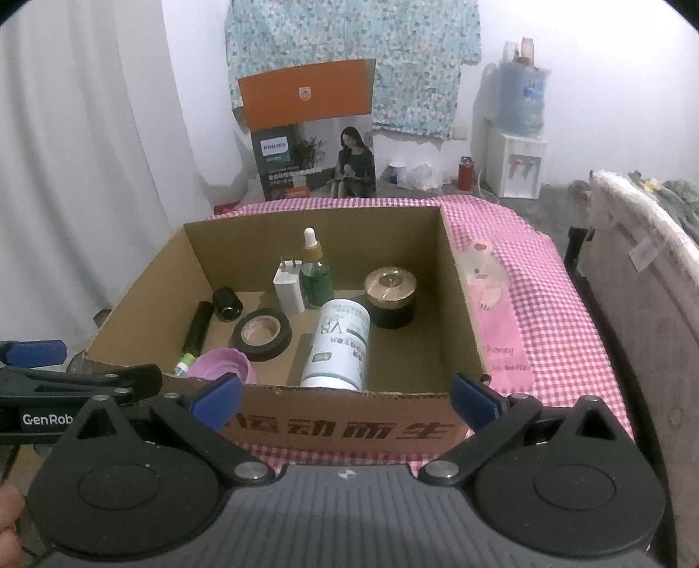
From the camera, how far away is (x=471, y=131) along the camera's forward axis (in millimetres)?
1521

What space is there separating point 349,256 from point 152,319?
0.227 metres

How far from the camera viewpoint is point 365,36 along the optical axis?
124.3 cm

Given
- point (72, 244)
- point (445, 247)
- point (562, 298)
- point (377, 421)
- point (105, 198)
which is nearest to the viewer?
point (377, 421)

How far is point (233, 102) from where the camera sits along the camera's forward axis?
4.842 ft

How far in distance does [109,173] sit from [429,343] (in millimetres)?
1317

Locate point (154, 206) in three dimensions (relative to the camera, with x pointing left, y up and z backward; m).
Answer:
(0.870, 0.414, -1.248)

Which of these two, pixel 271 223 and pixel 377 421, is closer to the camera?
pixel 377 421

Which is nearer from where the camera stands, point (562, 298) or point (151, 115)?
point (562, 298)

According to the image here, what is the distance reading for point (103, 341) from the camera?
0.735 ft

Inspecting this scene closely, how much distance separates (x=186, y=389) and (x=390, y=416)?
0.128m

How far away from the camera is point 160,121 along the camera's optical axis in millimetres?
1072

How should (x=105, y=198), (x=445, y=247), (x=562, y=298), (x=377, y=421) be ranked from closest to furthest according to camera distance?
(x=377, y=421)
(x=445, y=247)
(x=562, y=298)
(x=105, y=198)

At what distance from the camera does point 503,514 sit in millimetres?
41

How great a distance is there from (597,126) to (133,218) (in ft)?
7.949

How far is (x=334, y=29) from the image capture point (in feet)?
4.003

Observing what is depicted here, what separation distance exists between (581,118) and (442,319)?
184.7cm

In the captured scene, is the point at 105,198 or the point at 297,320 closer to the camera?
the point at 297,320

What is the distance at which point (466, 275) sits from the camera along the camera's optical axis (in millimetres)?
401

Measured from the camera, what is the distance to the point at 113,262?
3.530 feet

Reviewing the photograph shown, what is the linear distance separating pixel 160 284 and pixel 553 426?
1.157 ft

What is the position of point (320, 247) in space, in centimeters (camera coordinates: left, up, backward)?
(2.9, 5.2, -34.0)

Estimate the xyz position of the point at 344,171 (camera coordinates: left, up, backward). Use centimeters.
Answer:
(1.4, 46.0, -113.6)
